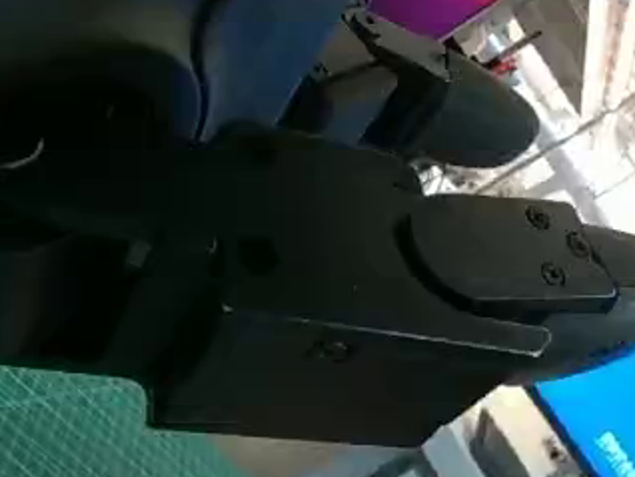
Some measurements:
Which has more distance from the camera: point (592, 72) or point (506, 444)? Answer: Point (592, 72).
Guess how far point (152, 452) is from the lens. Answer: 50.7 cm.
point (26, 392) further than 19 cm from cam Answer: Yes.
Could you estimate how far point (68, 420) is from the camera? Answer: 45.2 cm.
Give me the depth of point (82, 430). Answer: 45.7 cm.
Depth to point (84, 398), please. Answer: 47.6 cm.
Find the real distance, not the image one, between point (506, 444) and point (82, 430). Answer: 87.2 cm.
